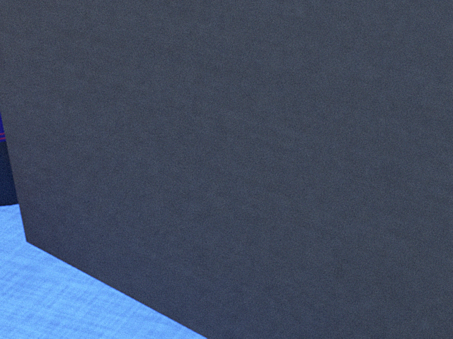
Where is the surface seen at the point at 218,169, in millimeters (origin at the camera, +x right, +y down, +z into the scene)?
(-3, 0, 275)

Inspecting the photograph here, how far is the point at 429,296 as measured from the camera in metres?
0.23

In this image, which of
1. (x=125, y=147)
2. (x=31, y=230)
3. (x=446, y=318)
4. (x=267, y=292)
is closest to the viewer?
(x=446, y=318)

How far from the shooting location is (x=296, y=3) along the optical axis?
22.4 centimetres

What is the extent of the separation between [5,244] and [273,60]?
21.7 cm

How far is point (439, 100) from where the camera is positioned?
0.20 m

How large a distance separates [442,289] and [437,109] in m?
0.06

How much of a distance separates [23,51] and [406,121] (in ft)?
0.61

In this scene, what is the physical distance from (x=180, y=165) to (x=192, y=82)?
3.7 cm

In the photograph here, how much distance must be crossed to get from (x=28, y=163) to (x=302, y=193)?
0.17 metres

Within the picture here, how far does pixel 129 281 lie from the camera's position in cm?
34.5

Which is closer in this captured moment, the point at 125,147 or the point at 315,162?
the point at 315,162

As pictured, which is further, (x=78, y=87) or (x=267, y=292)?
(x=78, y=87)

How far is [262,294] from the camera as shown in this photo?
286mm

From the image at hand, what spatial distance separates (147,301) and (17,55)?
12.4 cm

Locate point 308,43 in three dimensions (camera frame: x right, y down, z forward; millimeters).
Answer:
(25, -38, 227)

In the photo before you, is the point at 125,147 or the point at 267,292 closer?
the point at 267,292

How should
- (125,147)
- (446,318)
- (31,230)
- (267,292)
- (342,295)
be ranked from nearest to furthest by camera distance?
(446,318), (342,295), (267,292), (125,147), (31,230)

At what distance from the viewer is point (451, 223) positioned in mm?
218

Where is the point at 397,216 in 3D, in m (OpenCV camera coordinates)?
(0.052, 0.014, 0.230)

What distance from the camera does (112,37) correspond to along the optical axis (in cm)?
28.6

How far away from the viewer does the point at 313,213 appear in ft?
0.83

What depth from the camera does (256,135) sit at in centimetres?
25.6
